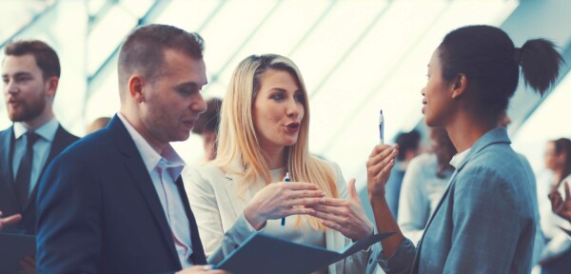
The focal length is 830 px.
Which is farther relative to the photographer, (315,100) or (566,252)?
(315,100)

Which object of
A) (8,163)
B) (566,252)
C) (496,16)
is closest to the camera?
(8,163)

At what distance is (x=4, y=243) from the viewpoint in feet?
8.54

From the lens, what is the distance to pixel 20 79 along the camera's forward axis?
3441 mm

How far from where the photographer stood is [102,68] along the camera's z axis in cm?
802

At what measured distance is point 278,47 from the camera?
962 centimetres

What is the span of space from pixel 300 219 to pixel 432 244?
0.54 m

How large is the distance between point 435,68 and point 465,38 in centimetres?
13

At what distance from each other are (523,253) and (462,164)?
11.8 inches

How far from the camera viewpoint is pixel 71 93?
7.87 meters

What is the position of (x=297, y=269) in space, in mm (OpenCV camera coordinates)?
(30, 339, 2111)

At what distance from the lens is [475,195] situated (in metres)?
2.21

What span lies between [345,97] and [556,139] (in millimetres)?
5304

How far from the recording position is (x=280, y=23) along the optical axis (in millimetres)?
9648

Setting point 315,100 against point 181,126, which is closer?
point 181,126

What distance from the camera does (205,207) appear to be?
270cm

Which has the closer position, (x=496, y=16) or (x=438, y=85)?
(x=438, y=85)

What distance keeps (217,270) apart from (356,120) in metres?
8.86

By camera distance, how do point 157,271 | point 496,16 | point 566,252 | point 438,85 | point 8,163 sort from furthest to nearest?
1. point 496,16
2. point 566,252
3. point 8,163
4. point 438,85
5. point 157,271

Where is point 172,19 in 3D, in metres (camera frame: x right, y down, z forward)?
(-1.18, -1.23, 8.66)

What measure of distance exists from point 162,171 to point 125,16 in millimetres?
6115

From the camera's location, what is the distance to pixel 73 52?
791 cm

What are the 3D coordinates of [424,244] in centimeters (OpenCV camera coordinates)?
(40, 31, 236)
